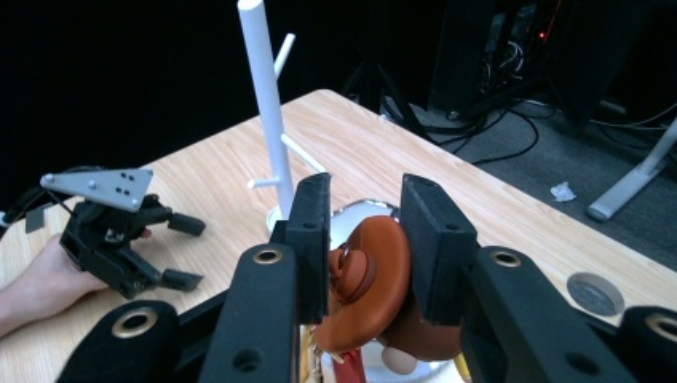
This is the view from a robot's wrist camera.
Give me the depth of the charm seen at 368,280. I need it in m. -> 0.10 metres
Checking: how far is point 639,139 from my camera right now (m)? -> 1.56 metres
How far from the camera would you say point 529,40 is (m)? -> 1.69 metres
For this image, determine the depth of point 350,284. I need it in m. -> 0.10 metres
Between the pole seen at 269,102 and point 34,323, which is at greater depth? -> point 34,323
